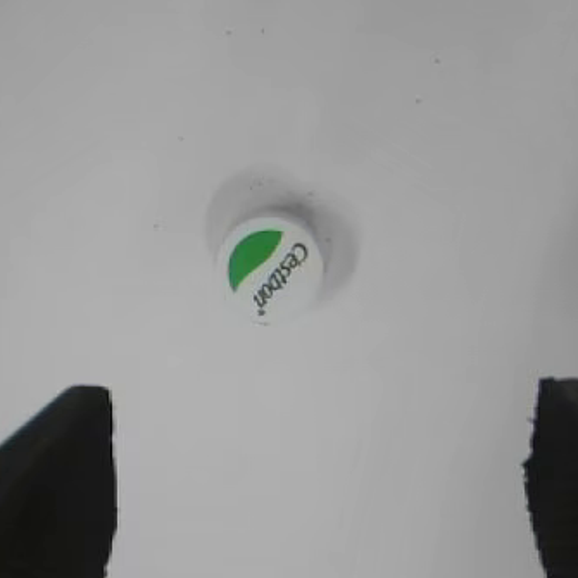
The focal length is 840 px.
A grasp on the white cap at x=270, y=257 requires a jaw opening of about 2.8 cm.
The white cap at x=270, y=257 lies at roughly 23.4 cm from the camera.
